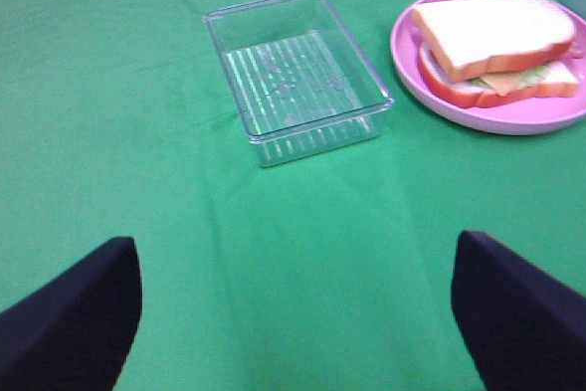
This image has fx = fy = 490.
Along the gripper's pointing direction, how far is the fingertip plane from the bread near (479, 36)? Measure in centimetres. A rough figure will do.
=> ~37 centimetres
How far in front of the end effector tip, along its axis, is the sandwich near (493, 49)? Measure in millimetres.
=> ~351 millimetres
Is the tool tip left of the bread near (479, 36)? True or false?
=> true
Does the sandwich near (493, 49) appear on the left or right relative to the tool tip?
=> right
